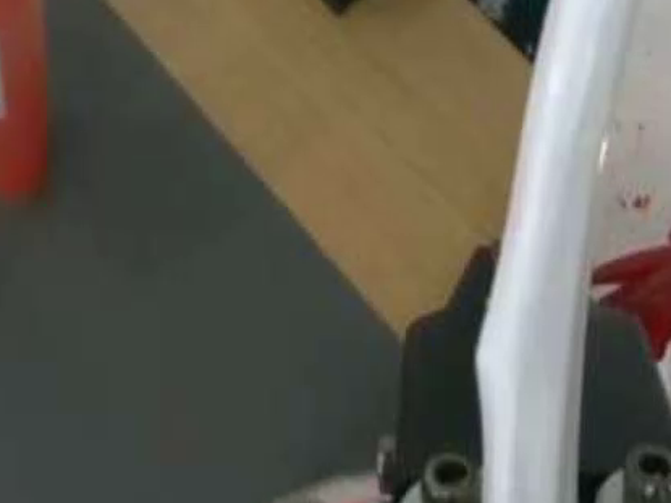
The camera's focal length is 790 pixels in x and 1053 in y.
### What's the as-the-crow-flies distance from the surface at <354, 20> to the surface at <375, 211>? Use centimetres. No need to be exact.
15 cm.

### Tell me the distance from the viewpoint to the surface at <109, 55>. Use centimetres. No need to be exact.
61 cm.

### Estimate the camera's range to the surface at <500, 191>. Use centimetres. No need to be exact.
62 cm.

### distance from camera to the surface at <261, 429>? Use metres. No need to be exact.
0.51 m.

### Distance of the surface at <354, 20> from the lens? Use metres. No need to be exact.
0.68 m.

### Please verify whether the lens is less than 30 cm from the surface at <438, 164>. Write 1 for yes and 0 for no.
0

